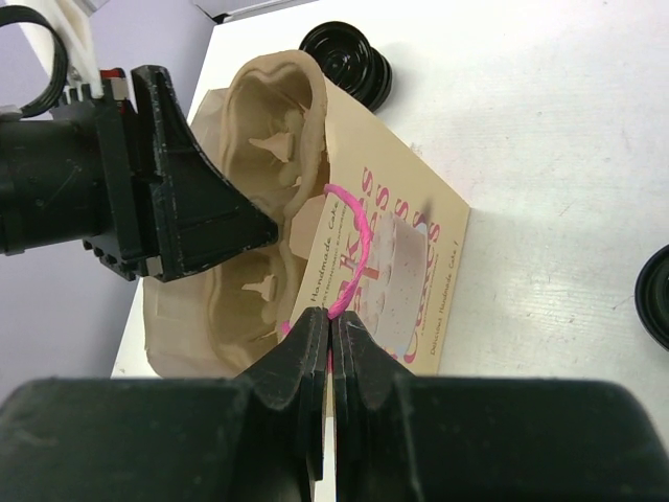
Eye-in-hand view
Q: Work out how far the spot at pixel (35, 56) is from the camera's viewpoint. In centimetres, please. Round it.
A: 60 centimetres.
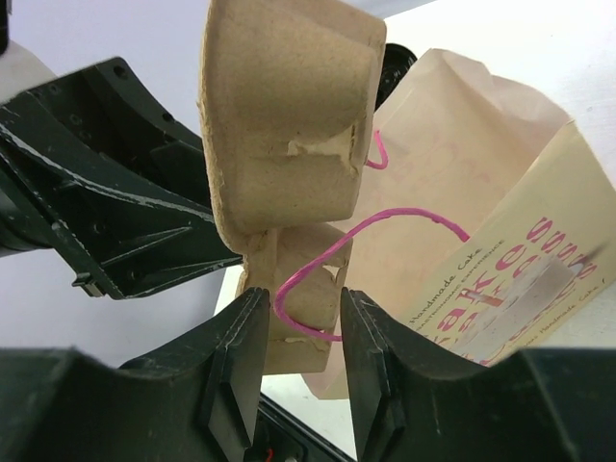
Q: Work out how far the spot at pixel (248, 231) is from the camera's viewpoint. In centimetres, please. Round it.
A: 13 centimetres.
